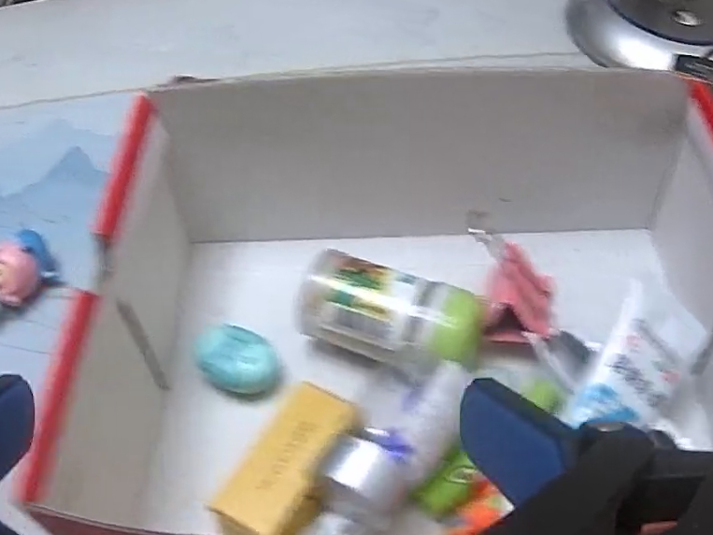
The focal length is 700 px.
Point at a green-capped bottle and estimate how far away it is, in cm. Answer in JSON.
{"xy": [388, 310], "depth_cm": 30.1}
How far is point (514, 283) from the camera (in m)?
0.317
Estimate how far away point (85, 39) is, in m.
0.592
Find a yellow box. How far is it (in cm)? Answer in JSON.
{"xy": [290, 459], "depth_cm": 27.1}
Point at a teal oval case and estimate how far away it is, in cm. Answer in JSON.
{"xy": [235, 358], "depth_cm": 32.4}
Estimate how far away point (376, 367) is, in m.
0.328
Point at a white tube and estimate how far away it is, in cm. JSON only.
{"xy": [631, 361], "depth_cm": 24.8}
